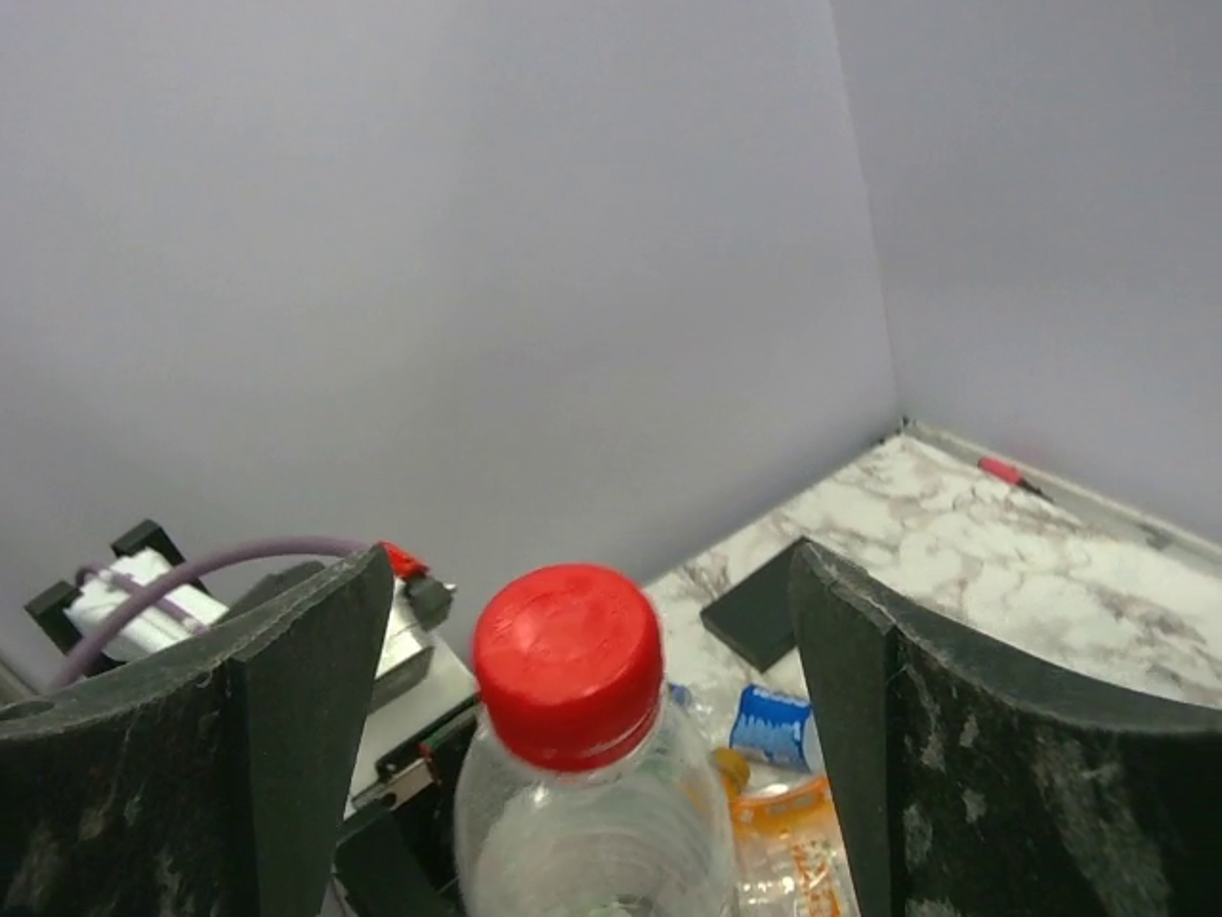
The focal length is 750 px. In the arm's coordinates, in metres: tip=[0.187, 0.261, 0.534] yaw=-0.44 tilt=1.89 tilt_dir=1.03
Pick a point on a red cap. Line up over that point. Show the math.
Red cap: at (566, 654)
Spot straight below the gripper: below the image
Gap right in the image ≈ 0.001 m
Gap up in the image ≈ -0.032 m (measured parallel to the ground, though from here the point appears above the landing spot)
Image right, in the arm's axes = (cos(yaw), sin(yaw)) = (cos(-0.44), sin(-0.44)) = (0.905, -0.426)
Image up, in the arm's axes = (-sin(yaw), cos(yaw)) = (0.426, 0.905)
Move = gap right × image right + gap up × image up = 0.001 × (0.905, -0.426) + (-0.032) × (0.426, 0.905) = (-0.013, -0.029) m
Target = tip + move = (0.187, 0.261) + (-0.013, -0.029) = (0.174, 0.232) m
Length of the move = √((-0.013)² + (-0.029)²) = 0.032 m
Already lined up (within 0.02 m)? 0.032 ≥ 0.02, so no
